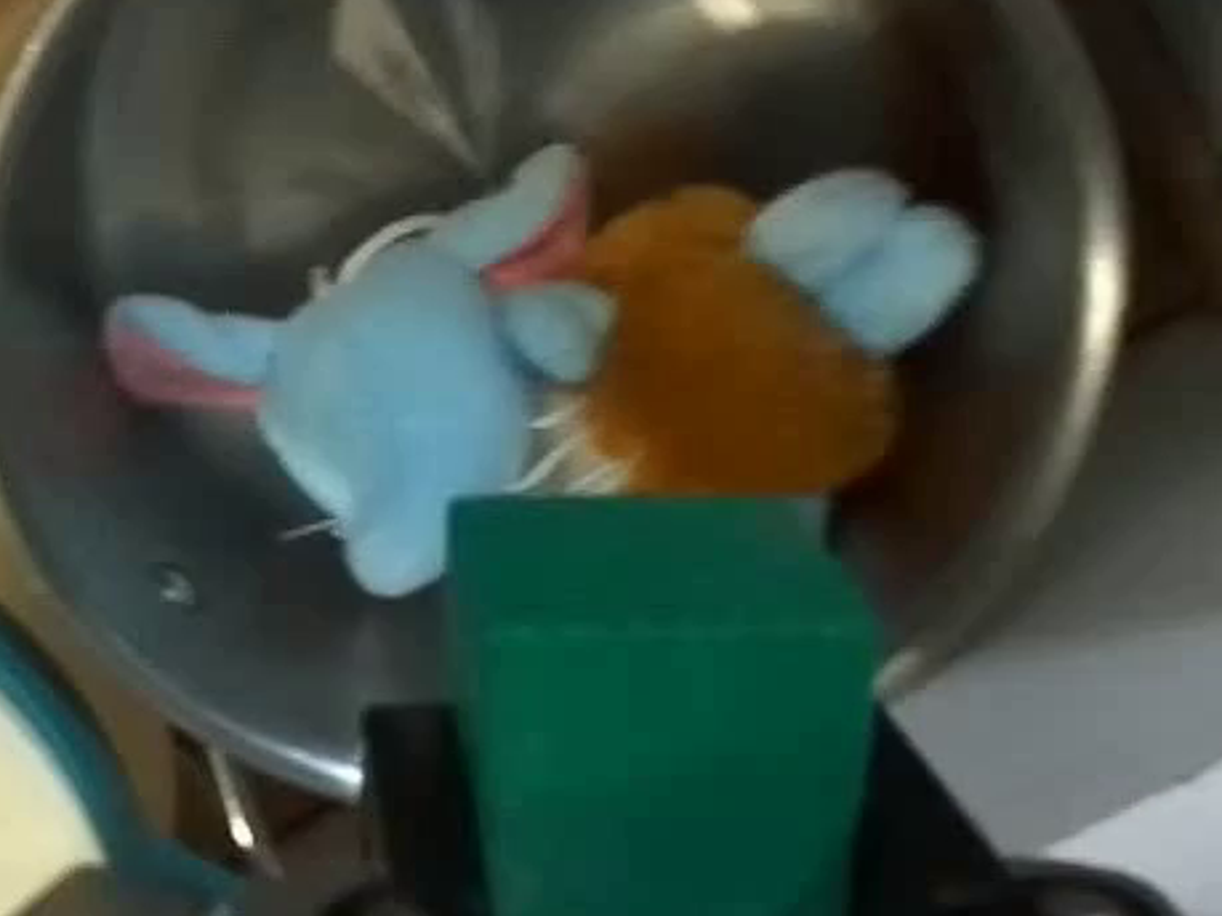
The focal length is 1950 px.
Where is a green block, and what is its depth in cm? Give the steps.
Pixel: (666, 656)
Edge pixels: (464, 736), (869, 736)
Size in pixels = 869 - 464 = 405 px
Physical size ≈ 2.9 cm
Depth = focal length × physical size / size in pixels = 1950 × 2.9 / 405 = 14.0 cm
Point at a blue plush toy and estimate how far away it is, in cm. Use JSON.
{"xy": [406, 376], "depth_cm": 25.6}
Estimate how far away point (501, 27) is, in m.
0.244
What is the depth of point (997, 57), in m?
0.212
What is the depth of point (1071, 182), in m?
0.213
